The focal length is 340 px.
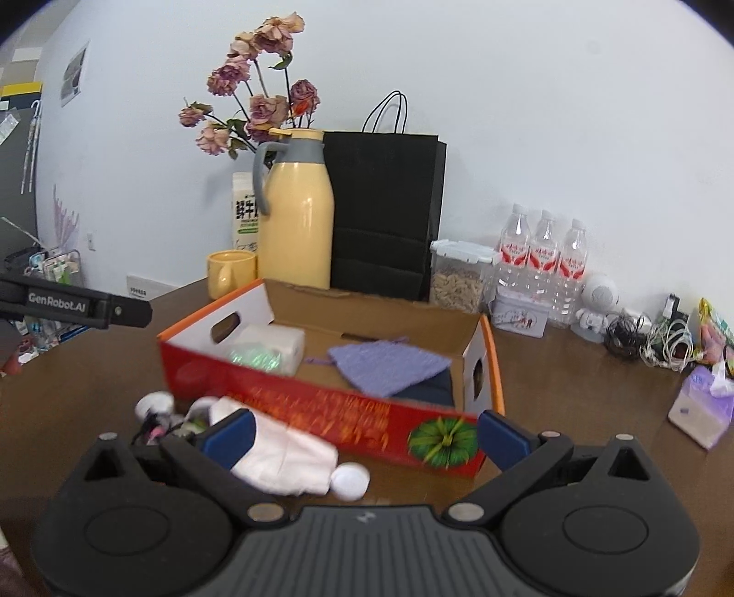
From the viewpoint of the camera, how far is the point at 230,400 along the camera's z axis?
0.30 m

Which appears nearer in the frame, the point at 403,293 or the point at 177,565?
the point at 177,565

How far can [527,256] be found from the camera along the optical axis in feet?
1.99

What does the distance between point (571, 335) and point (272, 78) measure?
37.42 inches

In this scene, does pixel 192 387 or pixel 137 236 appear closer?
pixel 192 387

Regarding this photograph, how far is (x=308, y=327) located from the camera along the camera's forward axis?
1.663 ft

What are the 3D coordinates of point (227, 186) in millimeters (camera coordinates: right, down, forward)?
(-399, -414, 854)

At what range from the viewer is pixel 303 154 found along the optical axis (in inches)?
20.39

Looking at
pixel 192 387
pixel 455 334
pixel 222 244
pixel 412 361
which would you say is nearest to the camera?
pixel 192 387

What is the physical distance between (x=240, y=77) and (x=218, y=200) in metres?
0.46

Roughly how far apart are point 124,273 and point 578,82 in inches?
65.80

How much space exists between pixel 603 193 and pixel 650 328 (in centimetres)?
29.5

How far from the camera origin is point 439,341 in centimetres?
46.7

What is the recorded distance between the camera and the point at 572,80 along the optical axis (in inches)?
18.19

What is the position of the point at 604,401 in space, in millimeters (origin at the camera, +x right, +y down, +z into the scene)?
(338, 99, 394)

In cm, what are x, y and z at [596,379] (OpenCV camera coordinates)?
(36.1, 7.5, 44.8)

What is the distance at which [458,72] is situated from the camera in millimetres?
549

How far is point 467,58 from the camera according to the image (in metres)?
0.53

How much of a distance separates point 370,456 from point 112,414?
0.28 meters

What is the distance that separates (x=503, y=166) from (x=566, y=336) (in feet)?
1.20

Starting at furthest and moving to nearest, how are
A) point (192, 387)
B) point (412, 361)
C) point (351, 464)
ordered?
point (412, 361) > point (192, 387) > point (351, 464)

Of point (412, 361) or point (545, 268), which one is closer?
point (412, 361)

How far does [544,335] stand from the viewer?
1.929ft
